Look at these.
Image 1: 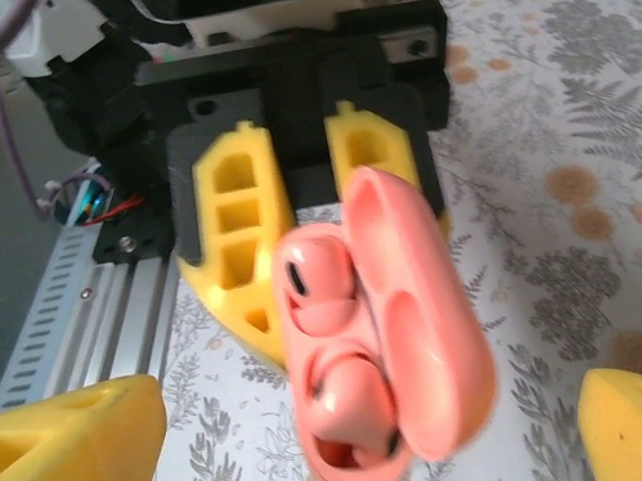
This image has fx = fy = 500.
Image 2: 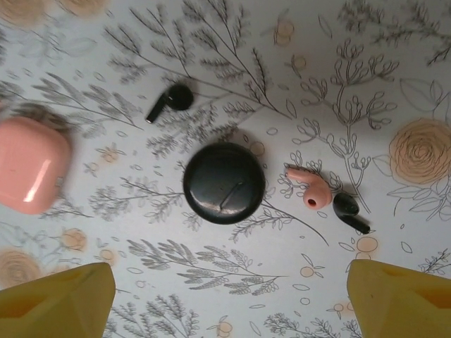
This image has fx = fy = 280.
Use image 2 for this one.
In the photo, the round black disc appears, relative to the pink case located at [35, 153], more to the right.
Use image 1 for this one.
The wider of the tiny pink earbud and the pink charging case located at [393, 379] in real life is the pink charging case.
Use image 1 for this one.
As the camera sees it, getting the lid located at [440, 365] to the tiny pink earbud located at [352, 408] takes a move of 15mm left, 10mm down and 6mm forward.
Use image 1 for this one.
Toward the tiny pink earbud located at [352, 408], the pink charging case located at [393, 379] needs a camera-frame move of 8mm left, 3mm down and 5mm back.
